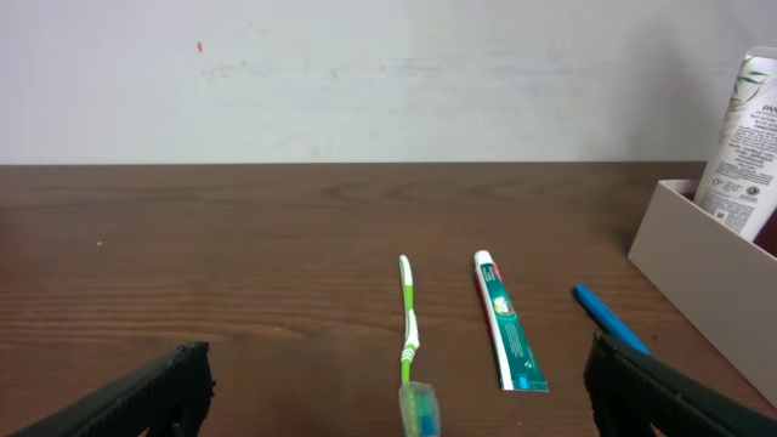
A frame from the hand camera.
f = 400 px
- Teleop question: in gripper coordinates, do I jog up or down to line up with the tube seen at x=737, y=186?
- down
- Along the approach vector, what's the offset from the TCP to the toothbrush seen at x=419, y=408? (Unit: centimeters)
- 10.2 centimeters
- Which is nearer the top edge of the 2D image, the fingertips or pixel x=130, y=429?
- the fingertips
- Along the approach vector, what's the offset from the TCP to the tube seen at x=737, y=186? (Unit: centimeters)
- 23.0 centimeters
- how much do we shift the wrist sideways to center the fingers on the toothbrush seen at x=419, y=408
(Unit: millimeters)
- 19 millimeters right
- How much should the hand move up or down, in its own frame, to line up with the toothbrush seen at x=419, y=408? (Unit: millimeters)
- 147 millimeters down
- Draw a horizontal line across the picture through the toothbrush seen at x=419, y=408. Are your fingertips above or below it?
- above
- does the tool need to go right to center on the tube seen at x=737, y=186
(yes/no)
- yes
